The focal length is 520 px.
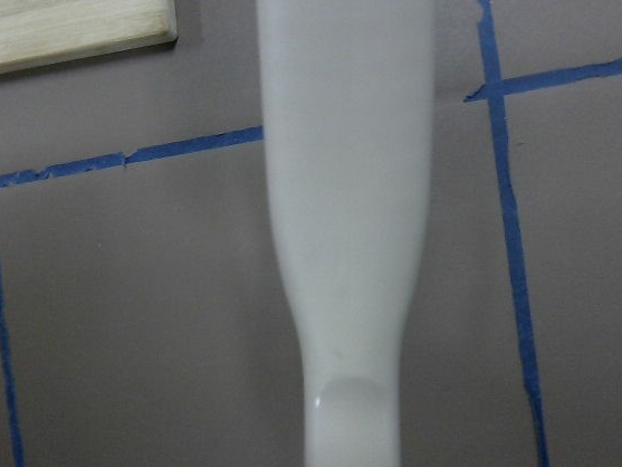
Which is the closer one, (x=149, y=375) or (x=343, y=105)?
(x=343, y=105)

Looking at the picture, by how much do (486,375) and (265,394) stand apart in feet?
0.509

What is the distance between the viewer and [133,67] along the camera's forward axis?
0.387m

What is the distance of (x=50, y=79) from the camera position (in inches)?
15.75

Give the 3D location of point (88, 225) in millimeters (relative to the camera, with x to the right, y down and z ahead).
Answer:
(-173, -7, 399)

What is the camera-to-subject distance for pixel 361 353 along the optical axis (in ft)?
0.391

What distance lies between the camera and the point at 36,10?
38.3 cm

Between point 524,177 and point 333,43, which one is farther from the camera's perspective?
point 524,177

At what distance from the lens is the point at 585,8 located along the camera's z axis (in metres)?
0.329

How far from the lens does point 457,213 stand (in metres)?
0.348

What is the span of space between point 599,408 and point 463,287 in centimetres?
11.3

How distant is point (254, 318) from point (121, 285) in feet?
0.357

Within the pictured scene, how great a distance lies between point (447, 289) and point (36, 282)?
1.041ft

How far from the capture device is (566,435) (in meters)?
0.340

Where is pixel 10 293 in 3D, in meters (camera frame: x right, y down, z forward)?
(-0.244, 0.049, 0.414)

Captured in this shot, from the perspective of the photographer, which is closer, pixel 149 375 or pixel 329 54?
pixel 329 54

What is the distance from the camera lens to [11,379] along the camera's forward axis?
41.7 cm

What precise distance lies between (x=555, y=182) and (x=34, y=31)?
1.274ft

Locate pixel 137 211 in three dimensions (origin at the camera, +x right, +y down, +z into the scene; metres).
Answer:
(-0.132, -0.017, 0.391)

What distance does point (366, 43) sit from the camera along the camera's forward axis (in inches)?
4.49

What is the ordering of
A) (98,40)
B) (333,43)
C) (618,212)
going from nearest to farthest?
(333,43)
(618,212)
(98,40)

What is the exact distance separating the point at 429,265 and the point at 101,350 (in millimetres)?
259

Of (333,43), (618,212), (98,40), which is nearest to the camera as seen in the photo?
(333,43)
